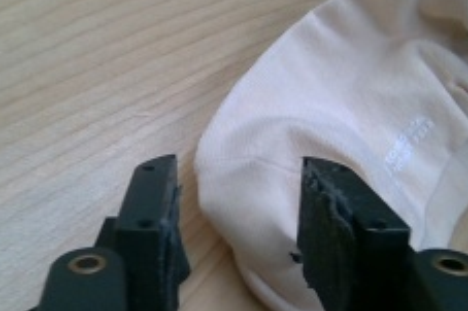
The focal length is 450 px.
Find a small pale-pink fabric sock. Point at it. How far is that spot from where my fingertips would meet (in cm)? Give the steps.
Where the fingertips would meet: pixel (234, 217), depth ≈ 11.4 cm
Small pale-pink fabric sock: pixel (363, 95), depth ≈ 17.2 cm
Forward = object depth - fingertip depth = 17.2 - 11.4 = 5.8 cm
Right of the fingertips ≈ 5.5 cm
Down from the fingertips ≈ -4.3 cm
Total distance = √(forward² + right² + down²) = √(5.8² + 5.5² + (-4.3)²) = 9.1 cm
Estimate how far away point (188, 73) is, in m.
0.158
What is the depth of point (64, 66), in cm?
13.7
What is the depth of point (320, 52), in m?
0.166
